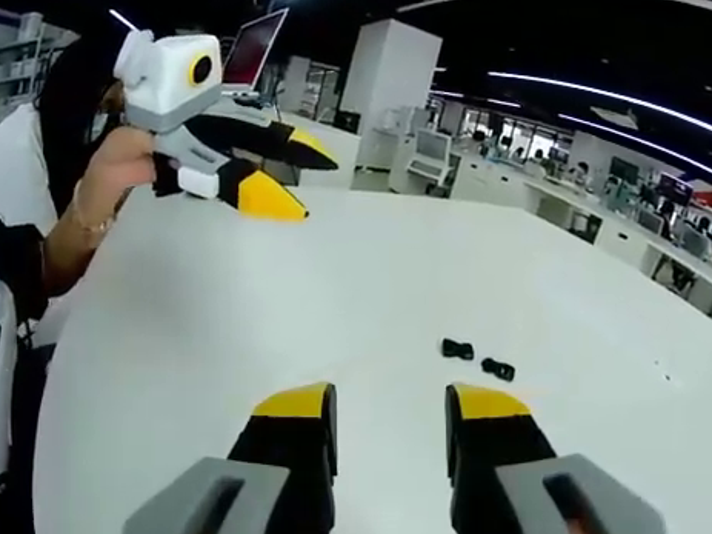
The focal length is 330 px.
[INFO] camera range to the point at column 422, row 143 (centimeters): 337.7
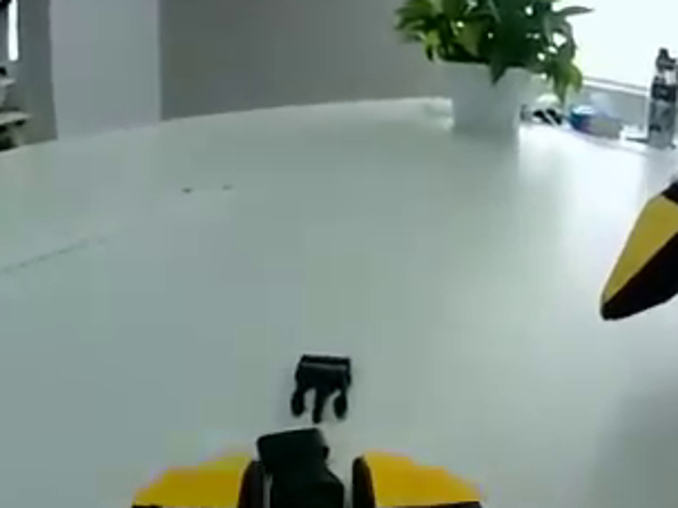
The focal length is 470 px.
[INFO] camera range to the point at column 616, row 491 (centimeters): 11.5
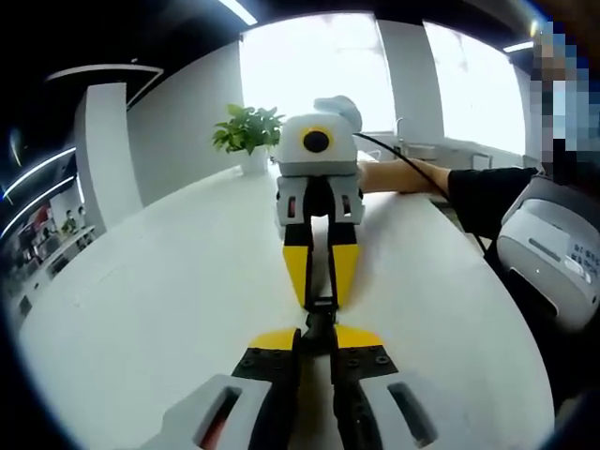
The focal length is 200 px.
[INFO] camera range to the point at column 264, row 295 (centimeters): 16.8
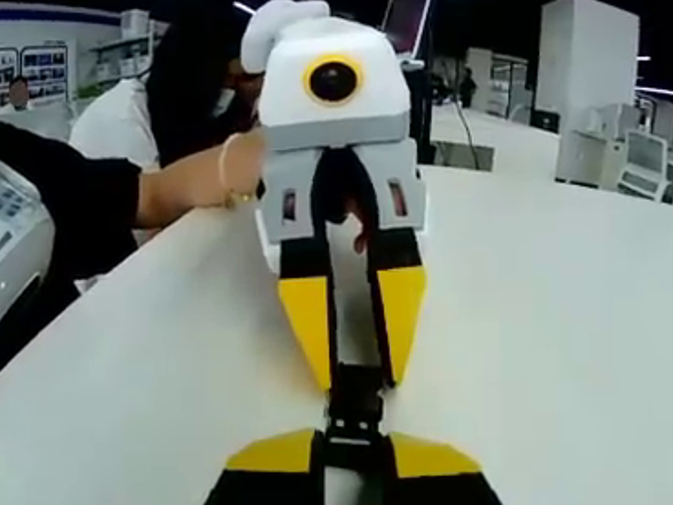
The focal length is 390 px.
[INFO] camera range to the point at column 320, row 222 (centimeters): 18.8
